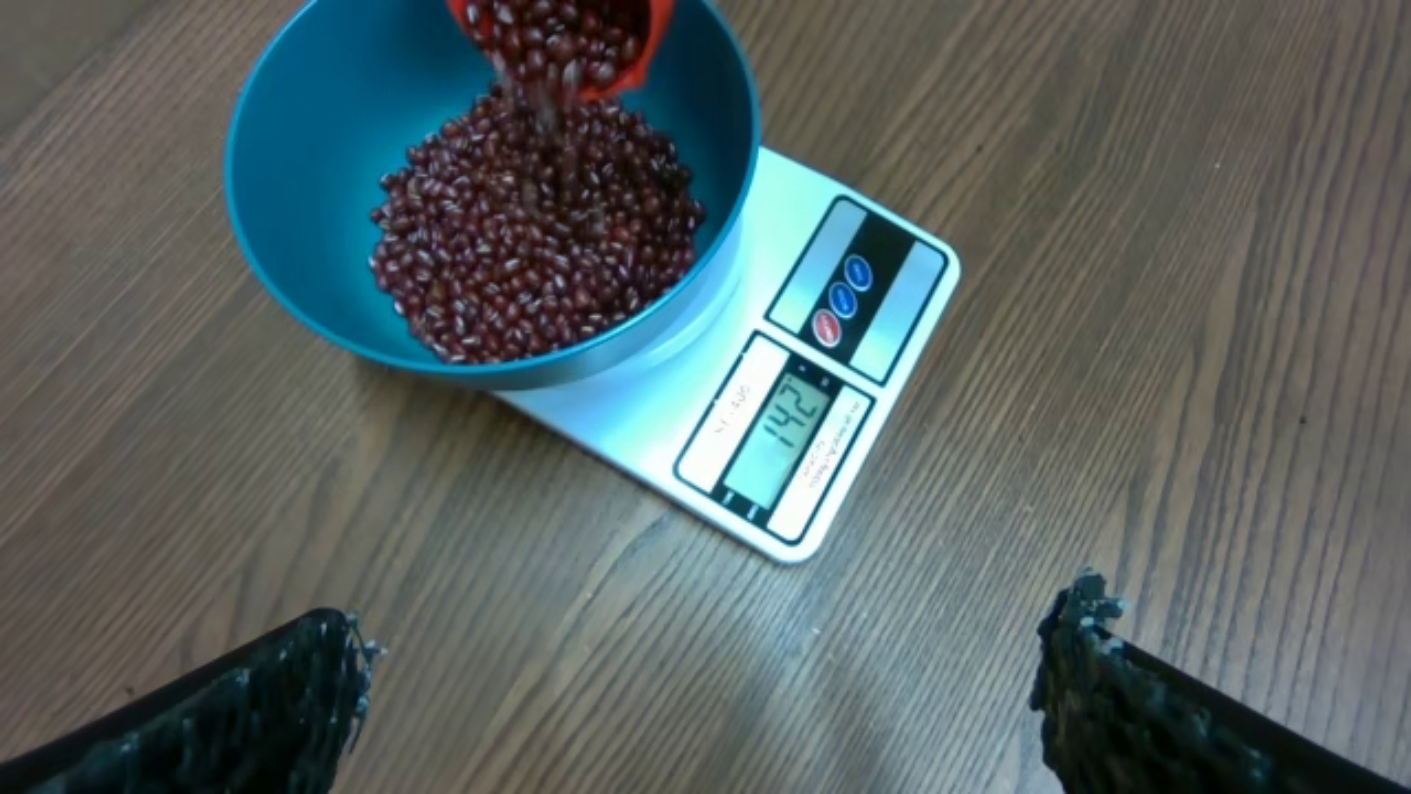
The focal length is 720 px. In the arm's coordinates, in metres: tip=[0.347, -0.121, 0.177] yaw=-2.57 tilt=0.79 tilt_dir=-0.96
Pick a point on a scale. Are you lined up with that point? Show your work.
Scale: pixel (821, 380)
Going straight down, the gripper lands at: (723, 651)
Offset right in the picture ≈ 0.039 m
Offset up in the picture ≈ 0.101 m
Picture right, in the arm's axes = (cos(yaw), sin(yaw)) = (cos(-2.57), sin(-2.57)) = (-0.841, -0.541)
Picture up, in the arm's axes = (-sin(yaw), cos(yaw)) = (0.541, -0.841)
Move = offset right × picture right + offset up × picture up = 0.039 × (-0.841, -0.541) + 0.101 × (0.541, -0.841) = (0.022, -0.106) m
Target = tip + move = (0.347, -0.121) + (0.022, -0.106) = (0.369, -0.227) m
Distance to move = √(0.022² + (-0.106)²) = 0.108 m
Lined up (within 0.02 m)? 0.108 ≥ 0.02, so no
